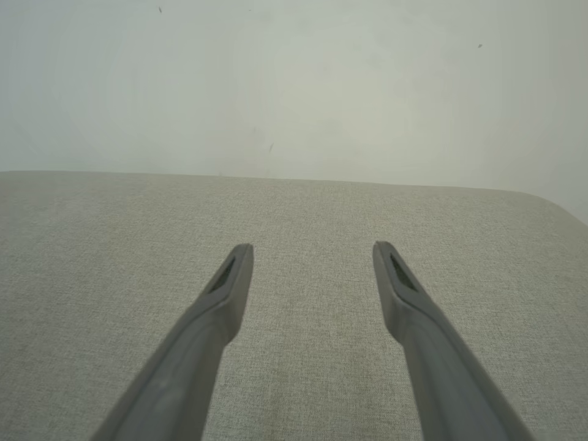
<question>What's farther from the viewpoint: point (173, 125) or point (578, 256)?</question>
<answer>point (173, 125)</answer>
<question>Looking at this photo, what's the depth of point (261, 174) (mm)? No need to be exact.</question>
<answer>710 mm</answer>
<question>What's the distance from my viewpoint to point (415, 40) (mm)? No need to be exact.</question>
<answer>547 mm</answer>
